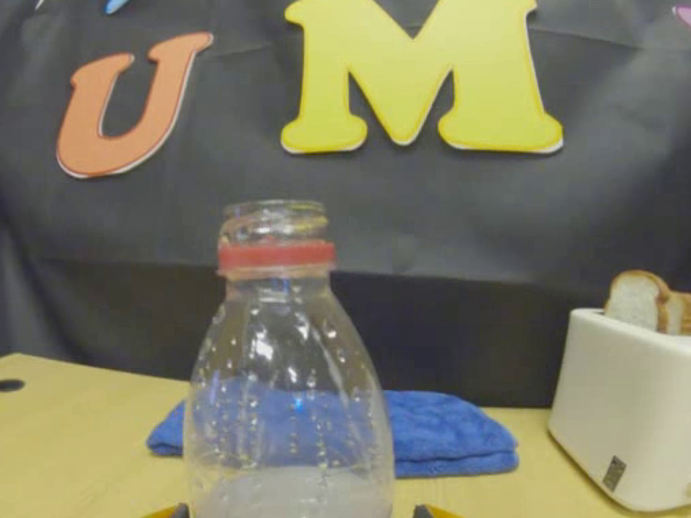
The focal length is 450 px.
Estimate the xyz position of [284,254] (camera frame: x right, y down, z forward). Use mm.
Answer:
(-15, -2, 110)

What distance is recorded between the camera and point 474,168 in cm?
49.5

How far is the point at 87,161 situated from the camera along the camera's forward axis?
670 mm

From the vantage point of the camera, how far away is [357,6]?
55.9 cm

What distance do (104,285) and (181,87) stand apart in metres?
0.390

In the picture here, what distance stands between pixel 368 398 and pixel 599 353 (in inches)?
13.14

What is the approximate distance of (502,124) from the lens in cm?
48.4

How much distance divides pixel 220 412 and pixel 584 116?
0.539m

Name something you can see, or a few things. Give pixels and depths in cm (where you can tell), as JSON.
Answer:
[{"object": "blue towel", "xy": [405, 430], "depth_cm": 38.5}, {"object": "toaster", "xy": [660, 402], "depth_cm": 24.6}, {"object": "water bottle", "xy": [289, 464]}]

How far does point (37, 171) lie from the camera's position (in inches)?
27.82

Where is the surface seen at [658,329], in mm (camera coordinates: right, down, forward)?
(282, 56, 313)

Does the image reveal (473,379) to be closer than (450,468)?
No

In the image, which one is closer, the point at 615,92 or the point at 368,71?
the point at 615,92

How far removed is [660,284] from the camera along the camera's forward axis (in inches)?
12.75

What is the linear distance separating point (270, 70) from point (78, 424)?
59.5cm

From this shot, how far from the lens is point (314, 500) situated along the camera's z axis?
9.7 centimetres

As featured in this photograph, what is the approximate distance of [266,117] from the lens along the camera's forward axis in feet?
1.916

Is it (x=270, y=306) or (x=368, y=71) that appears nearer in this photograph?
(x=270, y=306)
